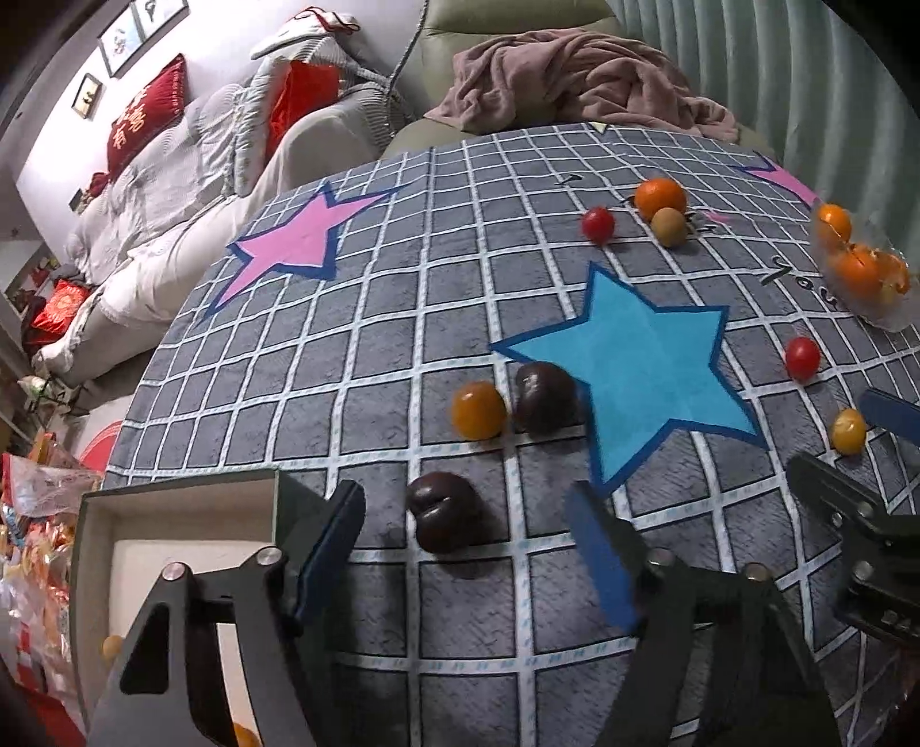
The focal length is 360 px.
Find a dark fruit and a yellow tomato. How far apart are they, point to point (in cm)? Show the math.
Dark fruit: at (446, 518), depth ≈ 11.0 cm
Yellow tomato: at (479, 411), depth ≈ 13.3 cm
Gap across the image ≈ 3.5 cm
Depth gap = 13.3 − 11.0 = 2.3 cm
Total distance = √(gap across the image² + depth gap²) = √(3.5² + 2.3²) = 4.2 cm
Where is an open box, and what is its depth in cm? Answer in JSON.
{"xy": [179, 506], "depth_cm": 13.0}
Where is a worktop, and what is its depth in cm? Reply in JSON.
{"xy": [403, 357], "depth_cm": 17.9}
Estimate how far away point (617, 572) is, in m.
0.07
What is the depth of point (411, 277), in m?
0.22
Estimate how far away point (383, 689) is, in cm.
9.2
